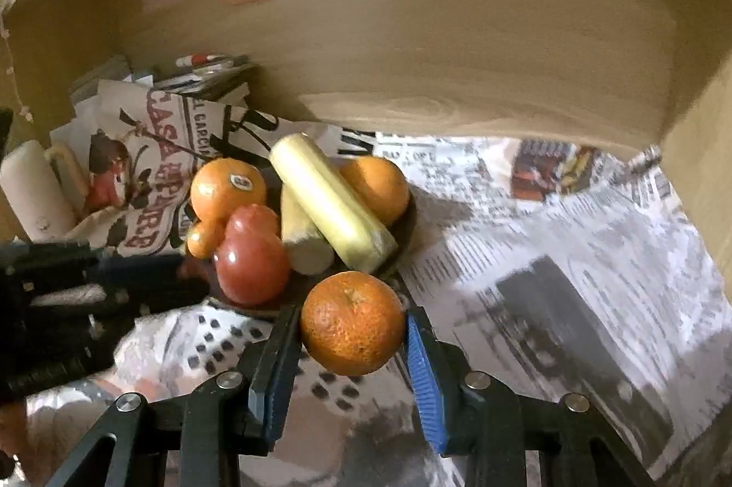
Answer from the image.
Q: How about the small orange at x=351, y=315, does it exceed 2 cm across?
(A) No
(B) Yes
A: B
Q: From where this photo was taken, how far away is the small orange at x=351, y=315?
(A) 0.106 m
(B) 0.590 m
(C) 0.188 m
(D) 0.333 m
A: A
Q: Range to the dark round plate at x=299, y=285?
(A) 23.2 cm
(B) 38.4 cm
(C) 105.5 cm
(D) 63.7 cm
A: A
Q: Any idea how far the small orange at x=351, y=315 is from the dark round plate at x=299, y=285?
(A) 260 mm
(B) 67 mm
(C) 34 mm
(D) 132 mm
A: D
